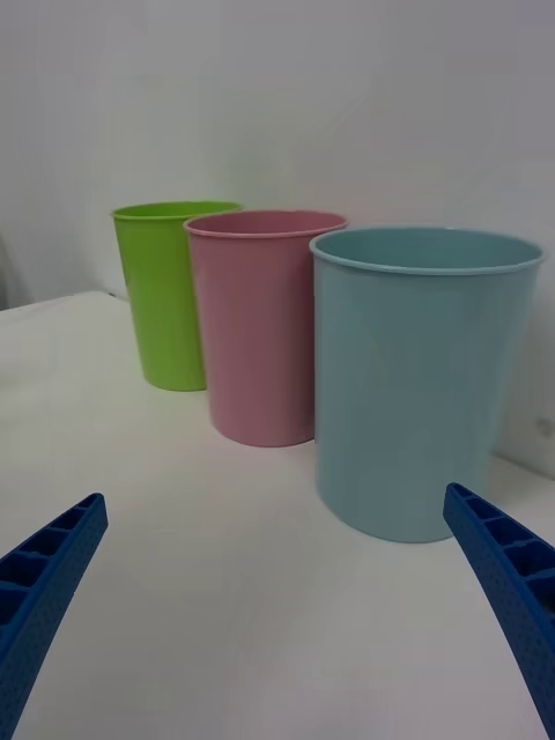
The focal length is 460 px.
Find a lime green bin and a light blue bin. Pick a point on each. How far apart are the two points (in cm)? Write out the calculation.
Lime green bin: pixel (153, 248), depth ≈ 51.1 cm
Light blue bin: pixel (415, 359), depth ≈ 29.4 cm
Gap across the image ≈ 26.2 cm
Depth gap = 51.1 - 29.4 = 21.7 cm
Distance = √(gap across the image² + depth gap²) = √(26.2² + 21.7²) = 34.0 cm
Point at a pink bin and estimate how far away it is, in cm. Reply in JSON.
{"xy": [254, 289], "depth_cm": 41.0}
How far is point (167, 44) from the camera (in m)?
0.611
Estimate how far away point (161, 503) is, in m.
0.411
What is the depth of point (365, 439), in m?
0.338
